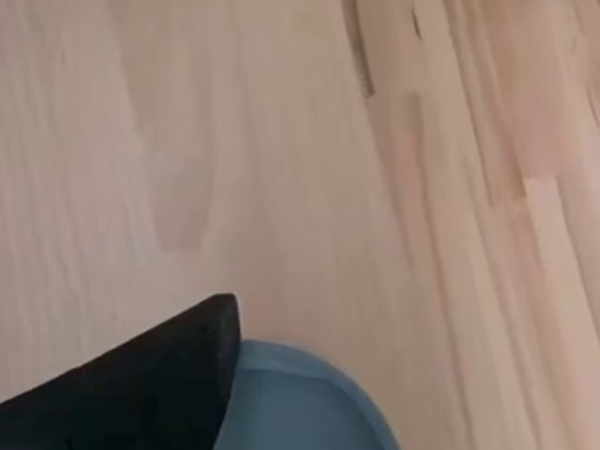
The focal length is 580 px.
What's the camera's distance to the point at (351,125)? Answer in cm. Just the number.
21.1
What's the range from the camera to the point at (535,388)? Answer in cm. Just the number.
33.5
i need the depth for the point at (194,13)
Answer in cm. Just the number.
21.9
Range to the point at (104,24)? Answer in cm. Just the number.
21.7
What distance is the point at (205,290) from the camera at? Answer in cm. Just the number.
19.9
